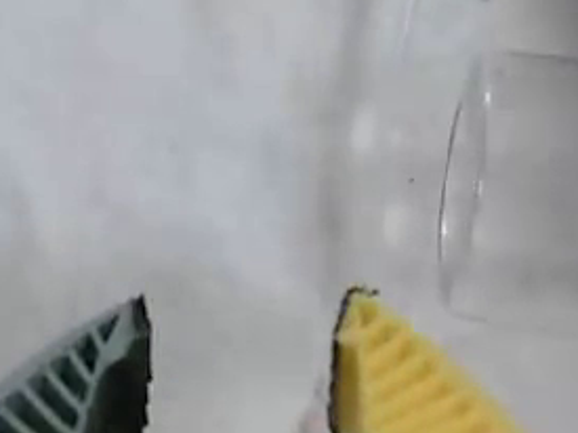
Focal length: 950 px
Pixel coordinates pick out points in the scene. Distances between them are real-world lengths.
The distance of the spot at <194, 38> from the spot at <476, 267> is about 68 mm.
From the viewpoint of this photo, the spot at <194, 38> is 180 mm away.
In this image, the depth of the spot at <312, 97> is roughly 176 mm.
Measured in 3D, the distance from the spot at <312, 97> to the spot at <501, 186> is 37 mm.
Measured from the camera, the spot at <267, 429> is 160 mm away.
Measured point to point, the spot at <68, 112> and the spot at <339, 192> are 54 mm apart.
